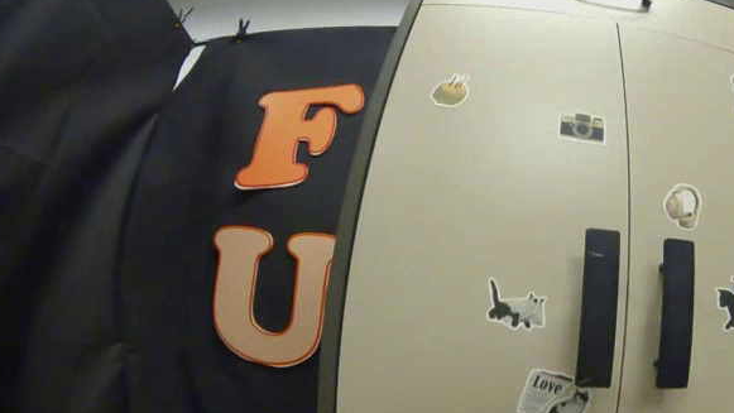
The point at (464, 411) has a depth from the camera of 0.292 metres.
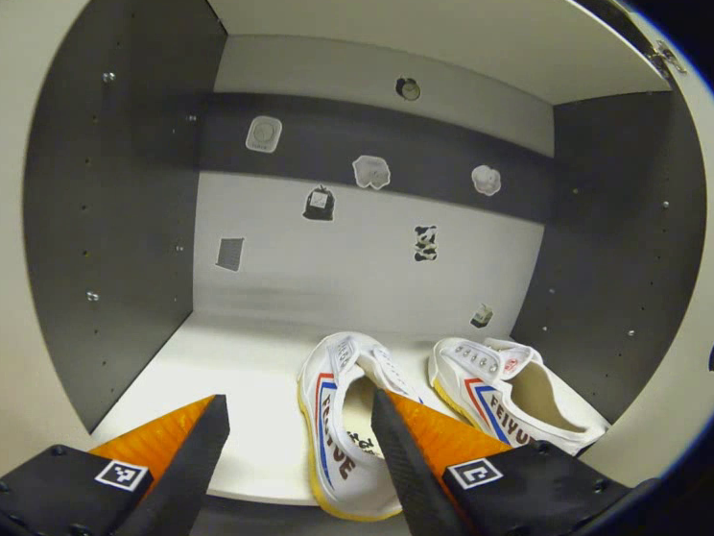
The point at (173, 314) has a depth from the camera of 0.294 metres.
